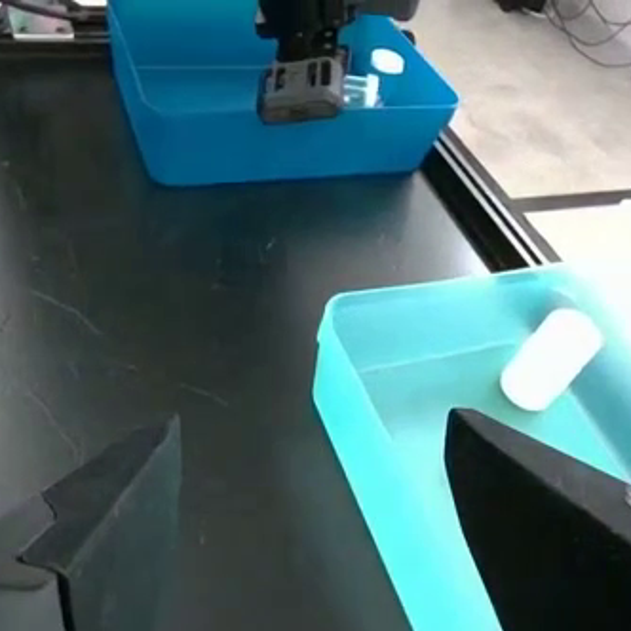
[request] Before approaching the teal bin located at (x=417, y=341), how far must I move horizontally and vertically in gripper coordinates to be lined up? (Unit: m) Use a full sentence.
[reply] To center the teal bin located at (x=417, y=341) on the tool axis, the gripper moves 0.081m to the right and 0.078m down.
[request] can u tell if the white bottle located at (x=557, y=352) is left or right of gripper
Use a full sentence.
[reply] To line up with the white bottle located at (x=557, y=352), the gripper must shift right.
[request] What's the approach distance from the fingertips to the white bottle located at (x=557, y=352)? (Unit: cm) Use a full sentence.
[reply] Along the gripper's pointing direction, the white bottle located at (x=557, y=352) lies ahead of the fingertips by 23.0cm.
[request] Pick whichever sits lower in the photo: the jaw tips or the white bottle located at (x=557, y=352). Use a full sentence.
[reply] In the photo, the jaw tips appear lower than the white bottle located at (x=557, y=352).
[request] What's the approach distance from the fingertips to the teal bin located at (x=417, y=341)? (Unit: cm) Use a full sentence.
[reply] The remaining forward travel before the fingers are even with the teal bin located at (x=417, y=341) is 25.8cm.
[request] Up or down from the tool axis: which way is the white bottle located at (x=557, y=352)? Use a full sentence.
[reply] In gripper coordinates, the vertical direction toward the white bottle located at (x=557, y=352) is down.
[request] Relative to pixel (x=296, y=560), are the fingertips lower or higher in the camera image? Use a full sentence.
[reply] The fingertips are higher in the camera image.
